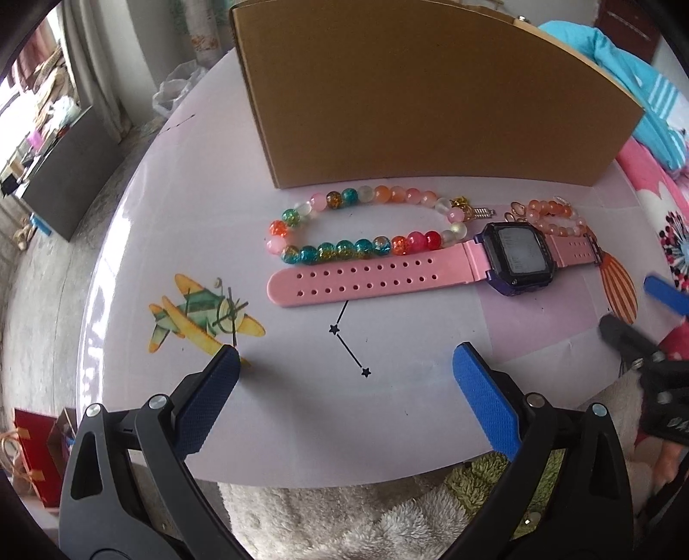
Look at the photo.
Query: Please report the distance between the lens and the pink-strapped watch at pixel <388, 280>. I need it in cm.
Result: Somewhere near 13.6 centimeters.
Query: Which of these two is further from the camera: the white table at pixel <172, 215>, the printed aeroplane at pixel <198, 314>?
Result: The white table sits farther back.
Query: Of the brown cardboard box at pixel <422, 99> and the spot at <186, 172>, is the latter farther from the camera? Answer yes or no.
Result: yes
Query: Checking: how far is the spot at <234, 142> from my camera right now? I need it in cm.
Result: That's 19.7 centimeters.
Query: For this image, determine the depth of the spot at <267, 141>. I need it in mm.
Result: The camera is 135 millimeters from the spot at <267, 141>.
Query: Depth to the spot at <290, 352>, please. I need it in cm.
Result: Its depth is about 12.4 centimeters.
